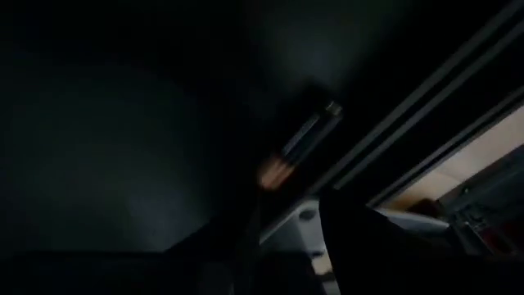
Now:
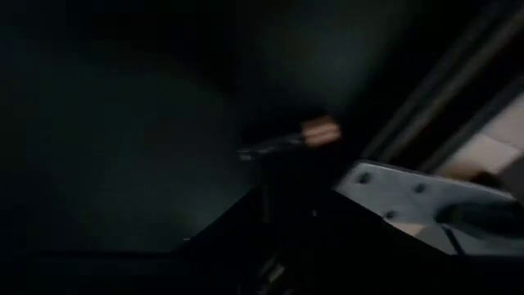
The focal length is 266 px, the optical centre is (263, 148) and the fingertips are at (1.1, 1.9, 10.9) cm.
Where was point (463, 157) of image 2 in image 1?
[413, 189]
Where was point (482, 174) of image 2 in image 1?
[426, 201]
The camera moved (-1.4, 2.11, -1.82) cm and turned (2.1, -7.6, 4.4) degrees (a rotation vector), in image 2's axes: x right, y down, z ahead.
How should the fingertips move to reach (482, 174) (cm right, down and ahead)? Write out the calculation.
Same point in image 1: (426, 201)
Lens distortion: small
With the camera's turn undone = (426, 201) rotated by (-2.1, 7.6, -4.4) degrees = (485, 202)
Disparity in y = 202 − 174 = 28 px
Pixels from centre = 202 − 148 = 54 px
Depth = (focal length × move down − pixels from centre × move ahead) / disparity = (266 × 2.11 − 54 × (-1.82)) / 28 = (561.26 − (-98.28)) / 28 = 659.54 / 28 = 23.6 cm
Right of the camera ≈ 19.7 cm
Down from the camera ≈ 2.3 cm
Offset = (right, down, depth) − fingertips = (19.7, 2.3, 23.6) − (1.1, 1.9, 10.9) = (18.6, 0.4, 12.7) cm
Is that point where the fingertips would close? no
